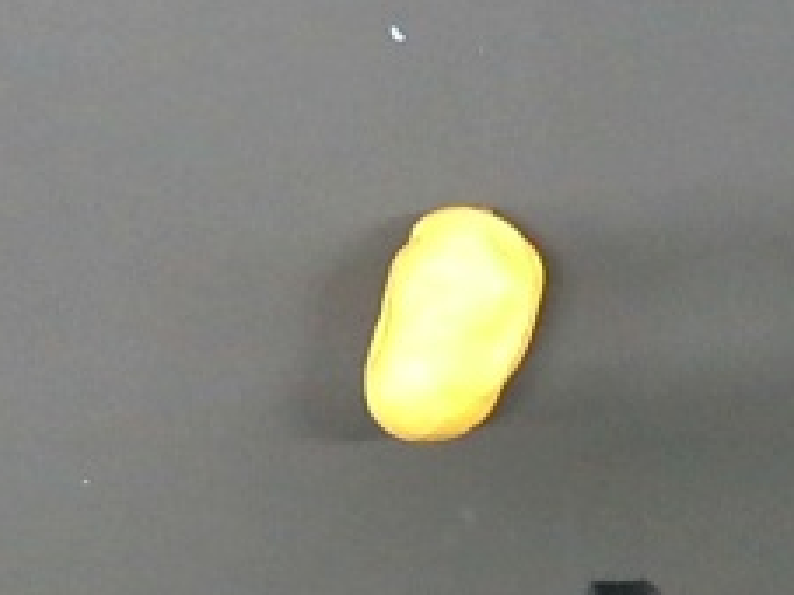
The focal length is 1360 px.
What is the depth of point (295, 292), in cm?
55.5
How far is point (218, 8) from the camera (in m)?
0.538
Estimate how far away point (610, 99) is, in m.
0.540
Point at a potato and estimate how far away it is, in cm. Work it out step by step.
Position in the image: (452, 323)
Edge pixels: (424, 442), (486, 209)
Size in the image = √((486 - 424)² + (442 - 209)²) = 241 px
Actual size ≈ 9.1 cm
Distance from the camera = focal length · actual size / size in the image = 1360 · 9.1 / 241 = 51.4 cm
